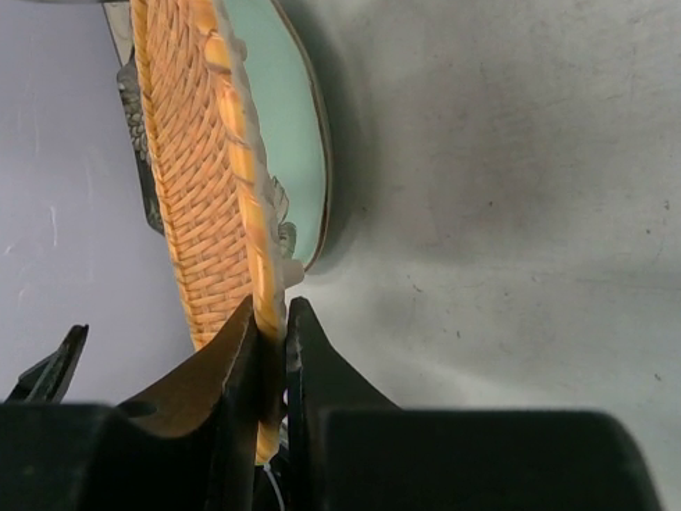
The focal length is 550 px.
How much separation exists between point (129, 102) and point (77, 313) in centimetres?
31.7

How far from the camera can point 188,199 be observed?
0.22 meters

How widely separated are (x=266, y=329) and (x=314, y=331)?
0.01 metres

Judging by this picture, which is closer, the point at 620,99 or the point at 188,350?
the point at 620,99

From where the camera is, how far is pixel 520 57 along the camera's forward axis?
199mm

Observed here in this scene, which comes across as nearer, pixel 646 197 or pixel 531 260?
pixel 646 197

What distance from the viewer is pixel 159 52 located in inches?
7.85

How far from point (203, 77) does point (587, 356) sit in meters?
0.17

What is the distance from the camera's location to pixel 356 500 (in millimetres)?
31

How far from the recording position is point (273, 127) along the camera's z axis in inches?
14.67

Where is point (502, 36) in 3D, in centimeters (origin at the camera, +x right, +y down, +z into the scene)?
(5.9, -8.1, 20.3)

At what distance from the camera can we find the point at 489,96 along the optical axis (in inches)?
8.48

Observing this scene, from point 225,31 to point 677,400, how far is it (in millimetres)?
178

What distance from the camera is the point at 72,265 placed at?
743 mm

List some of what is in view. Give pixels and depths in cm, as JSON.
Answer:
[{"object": "pale green plate", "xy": [281, 102], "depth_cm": 35.1}, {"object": "woven orange plate", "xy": [192, 143], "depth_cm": 19.1}]

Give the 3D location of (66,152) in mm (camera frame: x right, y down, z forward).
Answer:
(-385, -145, 733)

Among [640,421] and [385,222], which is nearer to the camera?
[640,421]

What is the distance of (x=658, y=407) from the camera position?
0.19 m
